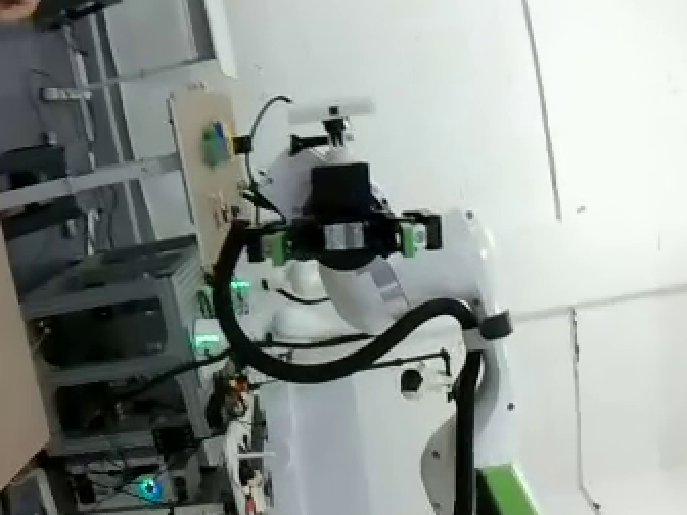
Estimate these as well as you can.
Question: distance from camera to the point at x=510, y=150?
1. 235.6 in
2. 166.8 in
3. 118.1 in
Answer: 2. 166.8 in

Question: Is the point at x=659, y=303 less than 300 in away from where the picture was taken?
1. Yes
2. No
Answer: 1. Yes

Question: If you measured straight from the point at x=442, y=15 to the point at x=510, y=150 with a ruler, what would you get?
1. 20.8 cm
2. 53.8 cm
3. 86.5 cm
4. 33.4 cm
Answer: 3. 86.5 cm

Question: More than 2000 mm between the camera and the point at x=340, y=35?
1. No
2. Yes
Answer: 2. Yes

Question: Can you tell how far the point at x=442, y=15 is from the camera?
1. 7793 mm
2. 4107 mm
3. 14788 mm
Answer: 2. 4107 mm

